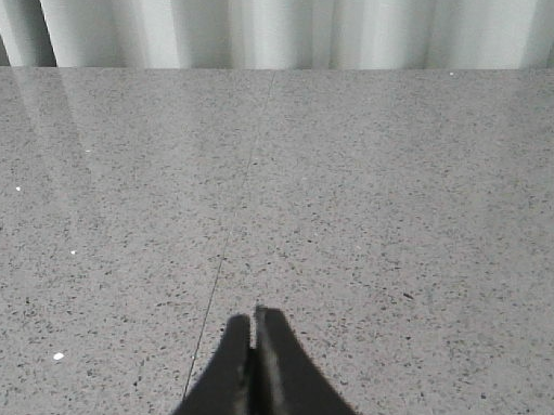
Looking at the spot at pixel 51,179 and the spot at pixel 374,344, what sits nearer the lens is the spot at pixel 374,344.
The spot at pixel 73,104 and the spot at pixel 136,197 are 20.8 centimetres apart.
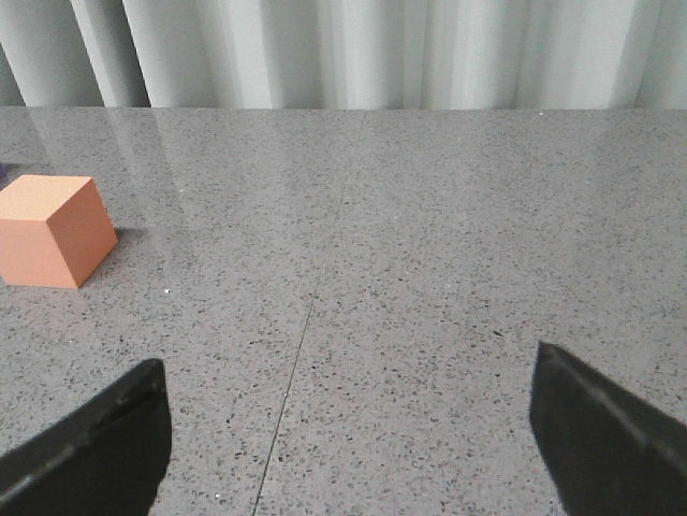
Looking at the spot at pixel 675,174 and the spot at pixel 281,99, what sits nearer the lens is the spot at pixel 675,174.
The spot at pixel 281,99 and the spot at pixel 610,141 are 37.1 centimetres apart.
